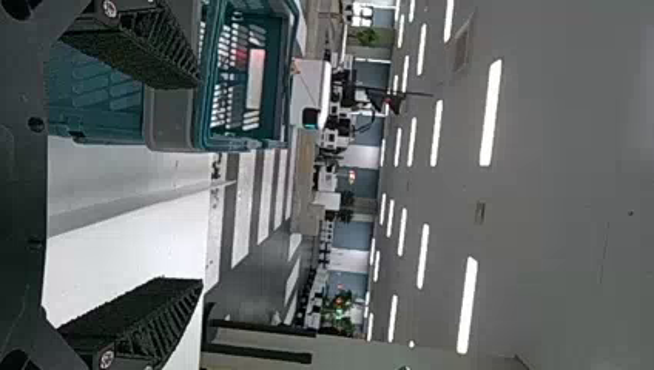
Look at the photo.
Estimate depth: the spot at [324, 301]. About 1020.5 centimetres
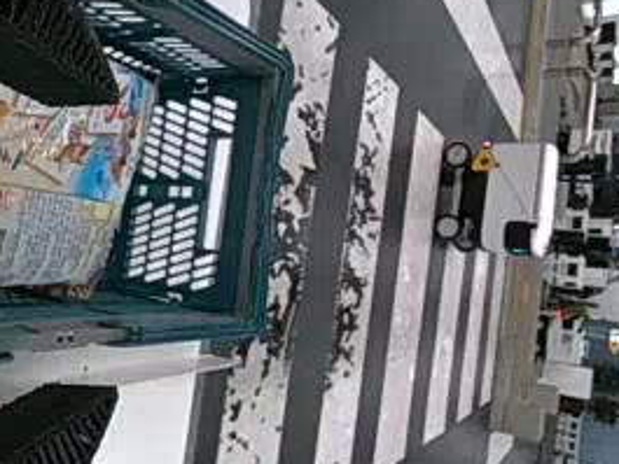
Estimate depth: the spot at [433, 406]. About 386.7 centimetres
